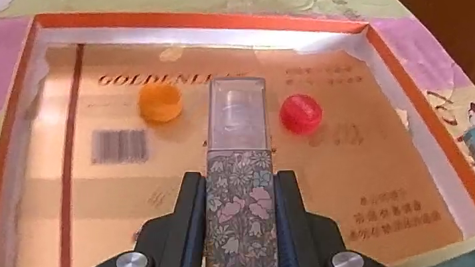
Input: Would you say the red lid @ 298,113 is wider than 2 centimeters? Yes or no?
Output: Yes
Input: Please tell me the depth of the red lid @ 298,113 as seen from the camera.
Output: Around 283 millimeters.
